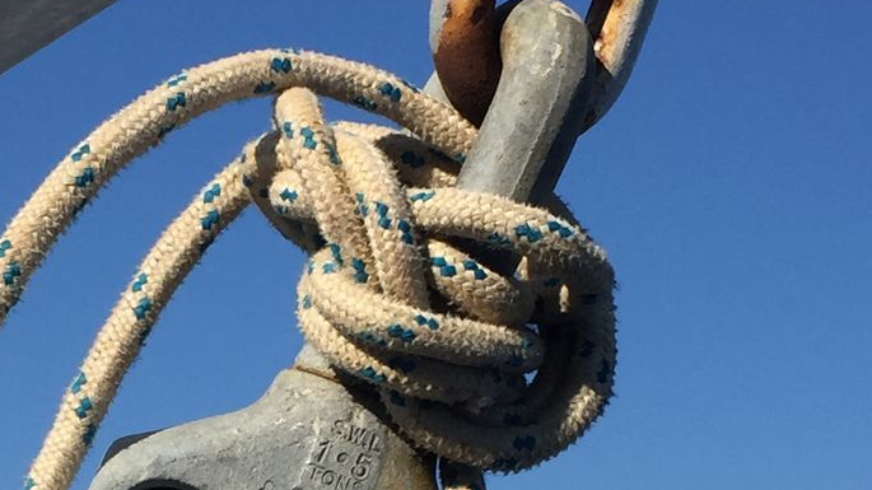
<question>What's your best estimate of how long the rope knot located at (438, 287) is?
(1) 10.6 cm (2) 22.5 cm (3) 2.3 cm (4) 5.0 cm</question>
<answer>(1) 10.6 cm</answer>
